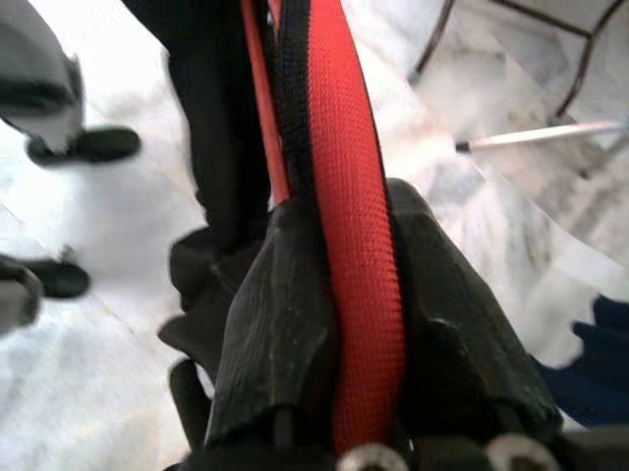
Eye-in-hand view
Query: Give me the depth of point (297, 83).
Result: 6.7 centimetres.
Query: Give me the depth of point (512, 242).
Result: 106.4 centimetres.
Query: Give me the depth of point (28, 92).
Result: 37.9 centimetres.
Query: Give me the depth of point (584, 431).
Result: 6.8 centimetres.
